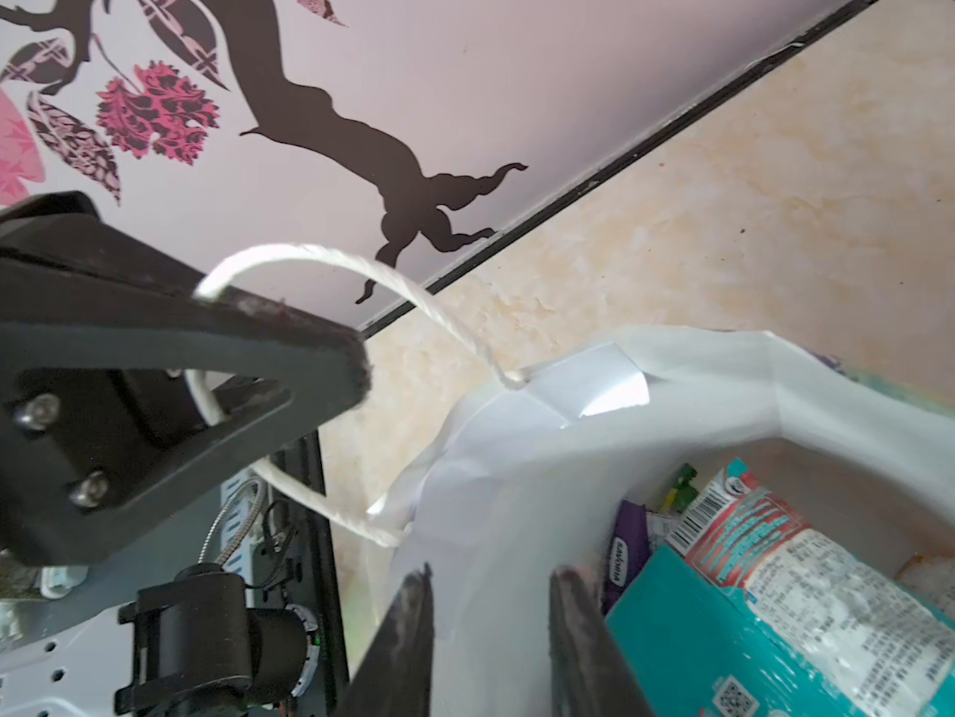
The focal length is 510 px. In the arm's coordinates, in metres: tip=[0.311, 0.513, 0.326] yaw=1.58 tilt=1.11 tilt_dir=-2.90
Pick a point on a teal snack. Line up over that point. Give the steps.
Teal snack: pixel (874, 696)
Going straight down, the gripper lands at: (643, 638)
Offset right in the image: about 0.079 m
Offset up in the image: about -0.018 m
Image right, in the arm's axes = (cos(yaw), sin(yaw)) = (cos(1.58), sin(1.58)) = (-0.009, 1.000)
Image up, in the arm's axes = (-sin(yaw), cos(yaw)) = (-1.000, -0.009)
Move = offset right * image right + offset up * image up = 0.079 * (-0.009, 1.000) + (-0.018) * (-1.000, -0.009) = (0.017, 0.079) m
Target = tip + move = (0.311, 0.513) + (0.017, 0.079) = (0.328, 0.592) m
Distance to move = sqrt(0.017^2 + 0.079^2) = 0.081 m
Lined up before the move (within 0.02 m)? 0.081 >= 0.02, so no
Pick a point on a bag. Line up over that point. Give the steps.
Bag: pixel (646, 388)
Going straight down, the gripper lands at: (643, 638)
Offset right in the image: about 0.030 m
Offset up in the image: about 0.069 m
Image right, in the arm's axes = (cos(yaw), sin(yaw)) = (cos(1.58), sin(1.58)) = (-0.009, 1.000)
Image up, in the arm's axes = (-sin(yaw), cos(yaw)) = (-1.000, -0.009)
Move = offset right * image right + offset up * image up = 0.030 * (-0.009, 1.000) + 0.069 * (-1.000, -0.009) = (-0.069, 0.029) m
Target = tip + move = (0.311, 0.513) + (-0.069, 0.029) = (0.242, 0.542) m
Distance to move = sqrt((-0.069)^2 + 0.029^2) = 0.075 m
Lined up before the move (within 0.02 m)? 0.075 >= 0.02, so no
